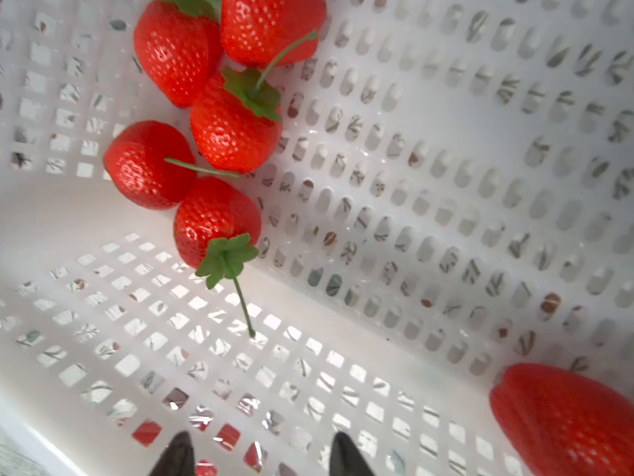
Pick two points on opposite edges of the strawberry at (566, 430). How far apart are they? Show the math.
True size ≈ 3.7 cm
Endpoints: (532, 472), (603, 386)
Size in the image = √((603 - 532)² + (472 - 386)²) = 112 px
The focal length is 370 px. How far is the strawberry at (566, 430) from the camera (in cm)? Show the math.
Distance = focal length × true size / size in the image = 370 × 3.7 / 112 = 12.2 cm
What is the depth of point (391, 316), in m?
0.169
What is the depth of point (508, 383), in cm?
14.3
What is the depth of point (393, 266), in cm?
16.6
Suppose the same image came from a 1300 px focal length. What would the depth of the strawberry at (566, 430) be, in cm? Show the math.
Distance = focal length × true size / size in the image = 1300 × 3.7 / 112 = 42.9 cm
